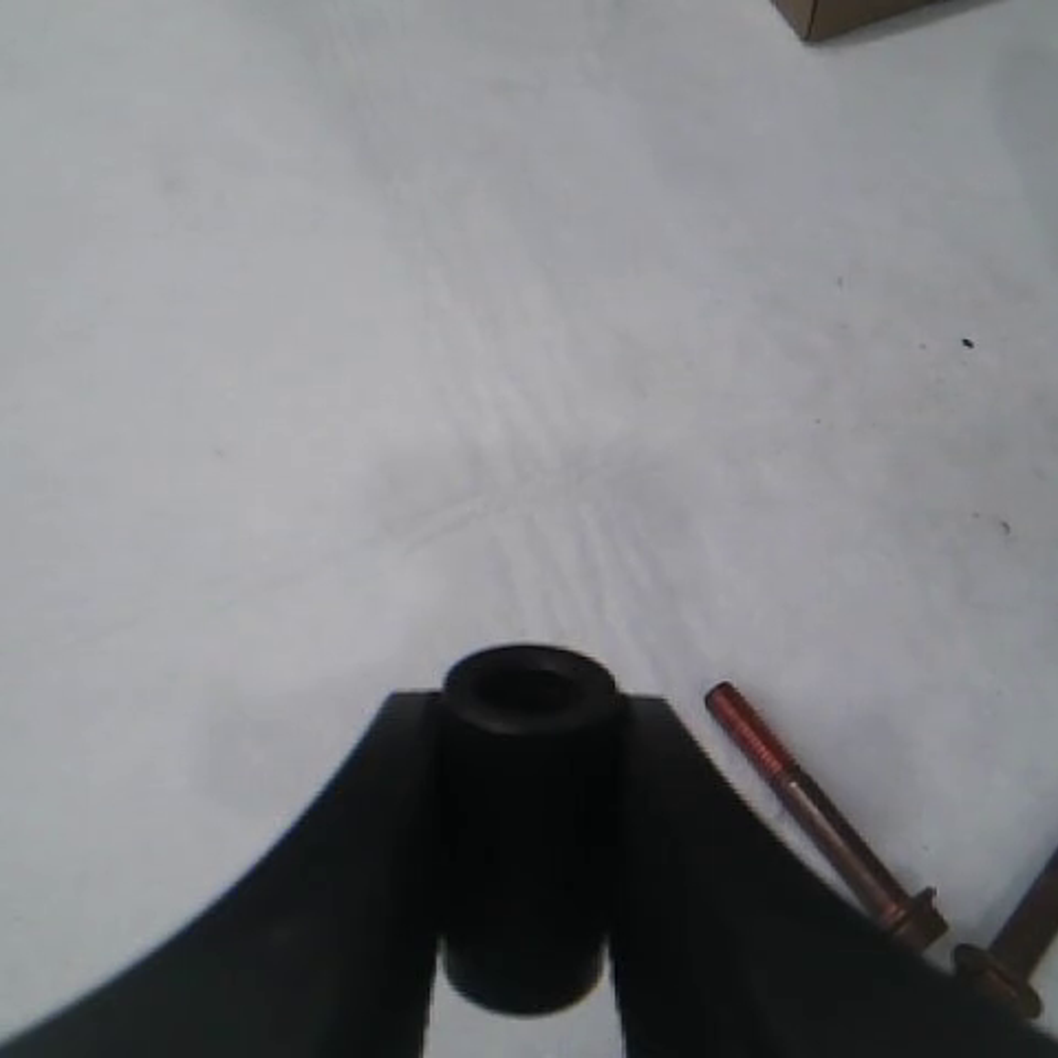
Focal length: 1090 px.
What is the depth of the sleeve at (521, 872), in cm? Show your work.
Real size ≈ 3.8 cm
Edge pixels: (510, 1015), (540, 646)
Apparent size = √((540 − 510)² + (1015 − 646)²) = 370 px
Distance from the camera = focal length × real size / apparent size = 1090 × 3.8 / 370 = 11.2 cm
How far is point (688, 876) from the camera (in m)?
0.081
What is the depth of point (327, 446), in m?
0.322
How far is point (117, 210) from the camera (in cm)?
36.7
